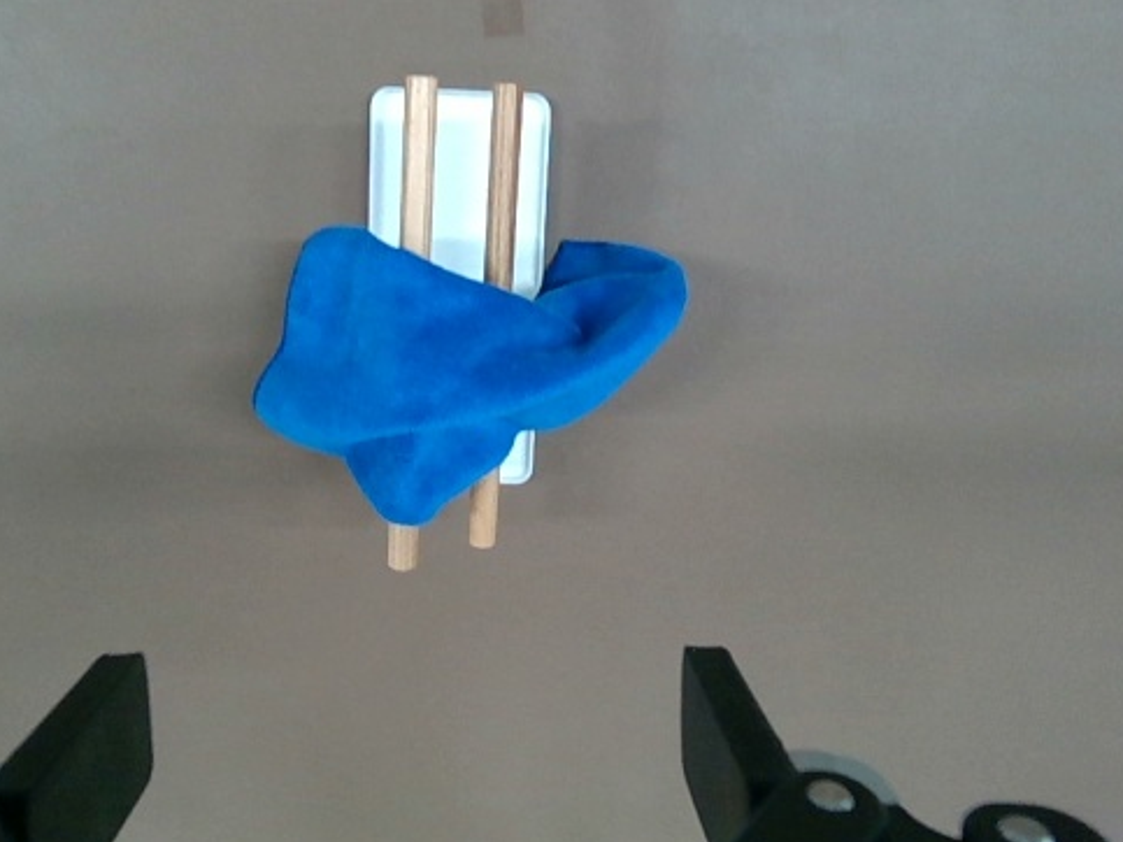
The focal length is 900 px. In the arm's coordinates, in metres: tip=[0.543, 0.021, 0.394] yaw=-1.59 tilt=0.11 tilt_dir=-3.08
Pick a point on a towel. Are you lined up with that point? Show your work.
Towel: at (410, 373)
Where the gripper would land: (449, 359)
Error right in the image: about -0.018 m
Error up in the image: about -0.005 m
Image right, in the arm's axes = (cos(yaw), sin(yaw)) = (cos(-1.59), sin(-1.59)) = (-0.019, -1.000)
Image up, in the arm's axes = (-sin(yaw), cos(yaw)) = (1.000, -0.019)
Move = error right * image right + error up * image up = -0.018 * (-0.019, -1.000) + (-0.005) * (1.000, -0.019) = (-0.005, 0.018) m
Target = tip + move = (0.543, 0.021) + (-0.005, 0.018) = (0.538, 0.039) m
Length of the move = sqrt((-0.005)^2 + 0.018^2) = 0.019 m
Lined up (within 0.02 m)? 0.019 < 0.02, so yes
